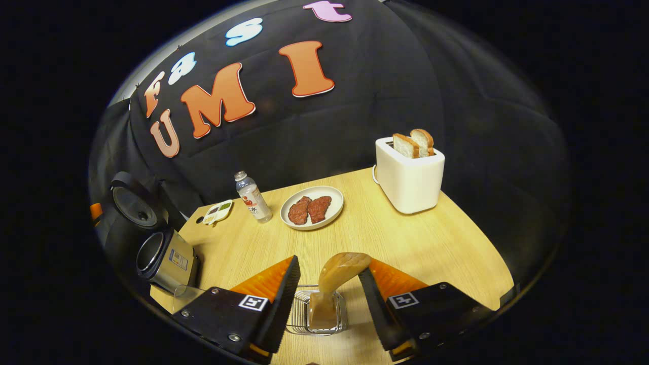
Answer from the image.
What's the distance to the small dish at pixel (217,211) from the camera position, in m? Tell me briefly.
The small dish at pixel (217,211) appears at a camera distance of 0.622 metres.
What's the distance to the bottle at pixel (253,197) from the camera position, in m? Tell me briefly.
The bottle at pixel (253,197) appears at a camera distance of 0.449 metres.
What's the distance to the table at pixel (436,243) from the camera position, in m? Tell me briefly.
The table at pixel (436,243) appears at a camera distance of 0.266 metres.
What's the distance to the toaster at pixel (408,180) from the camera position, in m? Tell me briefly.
The toaster at pixel (408,180) appears at a camera distance of 0.310 metres.
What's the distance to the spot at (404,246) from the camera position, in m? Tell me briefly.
The spot at (404,246) appears at a camera distance of 0.292 metres.
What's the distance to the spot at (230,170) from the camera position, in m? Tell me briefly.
The spot at (230,170) appears at a camera distance of 0.662 metres.
